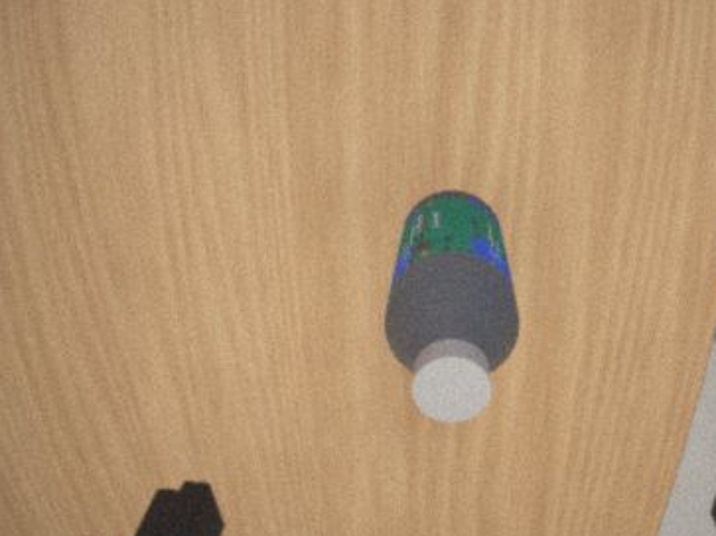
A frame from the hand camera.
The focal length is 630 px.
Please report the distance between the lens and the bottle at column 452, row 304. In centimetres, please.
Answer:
Depth: 25.0 cm.
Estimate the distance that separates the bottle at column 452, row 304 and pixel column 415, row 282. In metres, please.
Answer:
Just about 0.022 m.
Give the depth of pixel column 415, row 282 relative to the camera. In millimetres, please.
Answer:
About 264 mm from the camera.
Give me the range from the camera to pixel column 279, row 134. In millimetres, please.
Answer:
Somewhere near 367 mm.
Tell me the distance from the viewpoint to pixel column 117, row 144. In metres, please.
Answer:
0.383 m from the camera.
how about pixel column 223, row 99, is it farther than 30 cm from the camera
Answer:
Yes.
